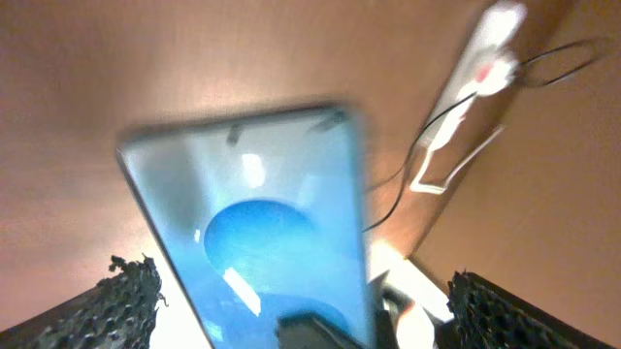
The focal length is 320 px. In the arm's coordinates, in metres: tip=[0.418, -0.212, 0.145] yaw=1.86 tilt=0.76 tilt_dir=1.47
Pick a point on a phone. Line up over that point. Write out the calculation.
Phone: pixel (285, 234)
Spot straight below the gripper: (271, 247)
Offset right in the picture: about 0.006 m
Offset up in the picture: about 0.005 m
Picture right, in the arm's axes = (cos(yaw), sin(yaw)) = (cos(1.86), sin(1.86)) = (-0.285, 0.958)
Picture up, in the arm's axes = (-sin(yaw), cos(yaw)) = (-0.958, -0.285)
Move = offset right * picture right + offset up * picture up = 0.006 * (-0.285, 0.958) + 0.005 * (-0.958, -0.285) = (-0.006, 0.004) m
Goal = tip + move = (0.418, -0.212) + (-0.006, 0.004) = (0.412, -0.208) m
Length of the move = sqrt((-0.006)^2 + 0.004^2) = 0.007 m
Lined up before moving (within 0.02 m)? 0.007 < 0.02, so yes
